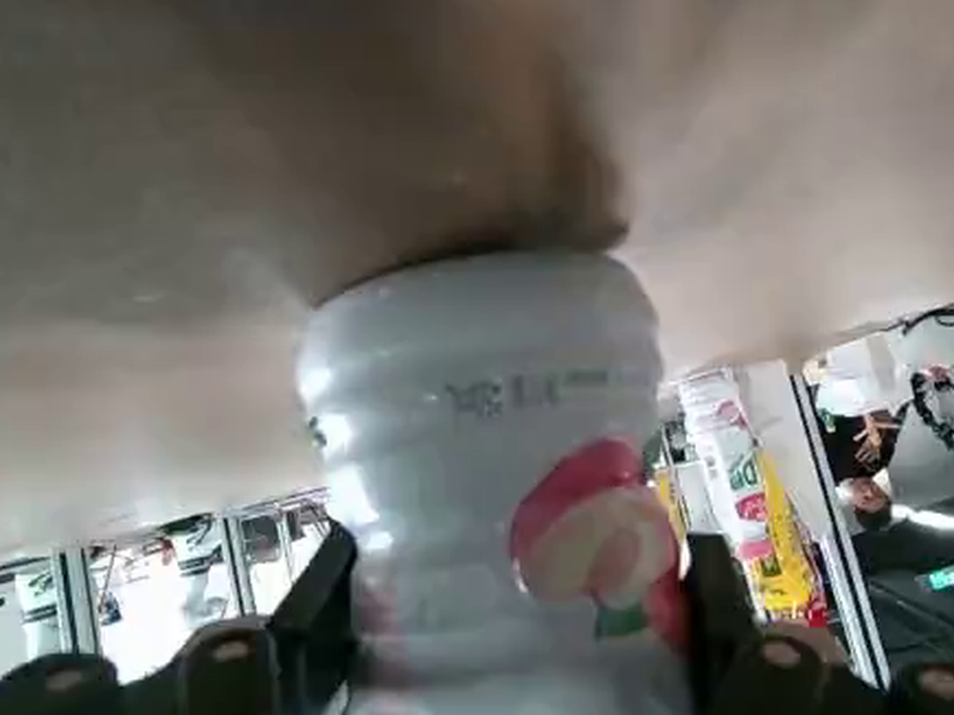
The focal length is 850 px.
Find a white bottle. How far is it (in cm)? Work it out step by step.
Location: (477, 391)
Edges: (361, 549), (664, 516)
Apparent size = √((664 − 361)² + (549 − 516)²) = 305 px
Actual size ≈ 4.3 cm
Distance from the camera = focal length × actual size ÷ apparent size = 850 × 4.3 ÷ 305 = 12.0 cm
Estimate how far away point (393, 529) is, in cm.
11.6
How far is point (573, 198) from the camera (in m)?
0.116
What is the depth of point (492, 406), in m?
0.115
